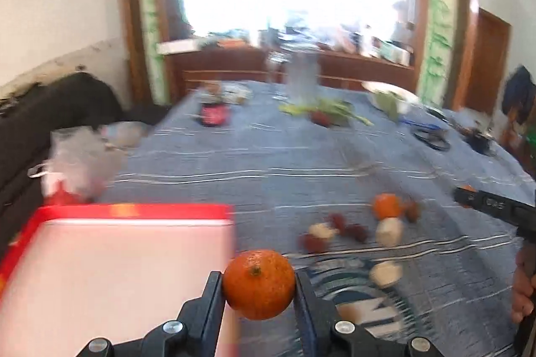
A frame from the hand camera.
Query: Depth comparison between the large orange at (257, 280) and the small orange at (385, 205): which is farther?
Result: The small orange is more distant.
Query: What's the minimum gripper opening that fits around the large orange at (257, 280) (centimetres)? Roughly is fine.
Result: I'd estimate 3 centimetres.
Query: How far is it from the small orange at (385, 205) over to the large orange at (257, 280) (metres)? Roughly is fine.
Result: roughly 0.23 metres
